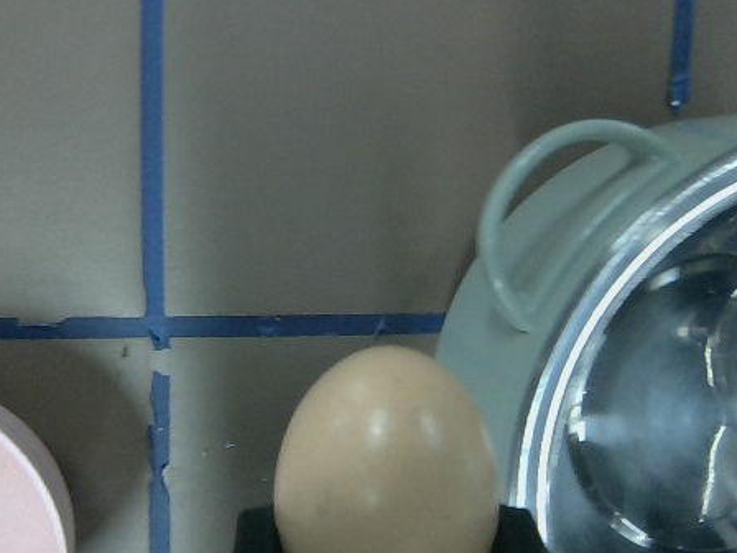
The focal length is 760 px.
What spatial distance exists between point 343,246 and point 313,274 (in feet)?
0.062

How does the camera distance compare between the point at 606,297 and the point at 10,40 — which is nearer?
the point at 606,297

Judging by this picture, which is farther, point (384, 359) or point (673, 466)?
point (673, 466)

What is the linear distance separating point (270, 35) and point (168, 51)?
4.6 cm

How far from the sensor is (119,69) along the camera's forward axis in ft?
1.107

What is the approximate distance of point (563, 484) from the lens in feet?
1.068

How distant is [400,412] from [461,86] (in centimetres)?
24.5

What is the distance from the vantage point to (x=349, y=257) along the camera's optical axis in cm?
35.7

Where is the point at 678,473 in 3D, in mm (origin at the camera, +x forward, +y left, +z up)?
(343, -136, -86)

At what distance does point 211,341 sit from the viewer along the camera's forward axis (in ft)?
1.159

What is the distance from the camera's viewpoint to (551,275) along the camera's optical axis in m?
0.245

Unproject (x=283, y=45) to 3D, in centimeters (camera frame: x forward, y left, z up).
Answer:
(34.5, 3.8, 10.5)

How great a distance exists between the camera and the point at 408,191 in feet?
1.173

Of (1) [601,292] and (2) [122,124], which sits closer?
(1) [601,292]

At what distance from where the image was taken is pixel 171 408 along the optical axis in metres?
0.354

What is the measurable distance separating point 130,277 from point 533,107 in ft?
0.665

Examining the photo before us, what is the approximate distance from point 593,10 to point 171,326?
243 millimetres

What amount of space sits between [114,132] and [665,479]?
0.950ft

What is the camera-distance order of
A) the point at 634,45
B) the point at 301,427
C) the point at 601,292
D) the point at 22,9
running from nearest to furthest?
the point at 301,427 < the point at 601,292 < the point at 22,9 < the point at 634,45

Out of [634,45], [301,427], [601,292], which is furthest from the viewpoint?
[634,45]

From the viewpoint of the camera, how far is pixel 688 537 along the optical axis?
1.128 feet

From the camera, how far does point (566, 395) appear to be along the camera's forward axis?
23.8 cm

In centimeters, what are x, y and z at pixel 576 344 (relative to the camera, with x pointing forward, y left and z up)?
(23.5, -6.3, -2.1)
